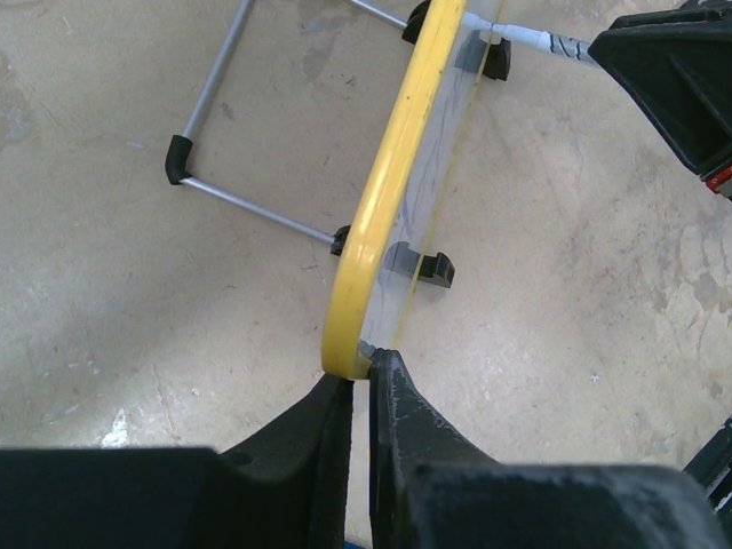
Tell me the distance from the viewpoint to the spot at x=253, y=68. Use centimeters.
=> 29.5 cm
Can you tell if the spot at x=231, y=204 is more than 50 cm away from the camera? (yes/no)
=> No
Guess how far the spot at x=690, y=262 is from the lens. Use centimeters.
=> 35.4 cm
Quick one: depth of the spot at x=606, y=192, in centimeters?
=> 34.3 cm
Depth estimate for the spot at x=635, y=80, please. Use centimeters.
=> 22.2 cm
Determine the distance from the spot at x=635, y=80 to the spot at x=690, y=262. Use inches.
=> 7.7 in
